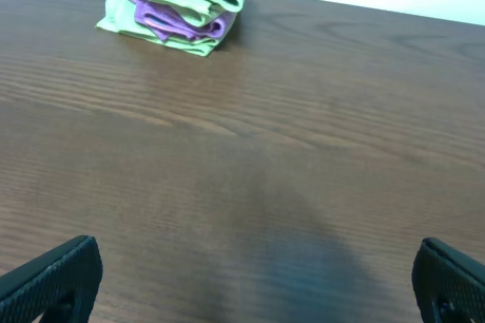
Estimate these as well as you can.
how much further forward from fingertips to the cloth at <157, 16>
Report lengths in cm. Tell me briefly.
That'd be 33.1 cm.
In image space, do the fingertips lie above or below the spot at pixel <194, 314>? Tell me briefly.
The fingertips appear above the spot at pixel <194, 314> in the image.
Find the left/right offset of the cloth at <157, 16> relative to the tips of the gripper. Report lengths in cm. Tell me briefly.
Estimate: 10.9 cm to the left.
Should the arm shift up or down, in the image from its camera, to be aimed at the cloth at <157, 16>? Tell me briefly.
Up, toward the cloth at <157, 16>.
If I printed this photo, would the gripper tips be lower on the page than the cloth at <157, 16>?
Yes.
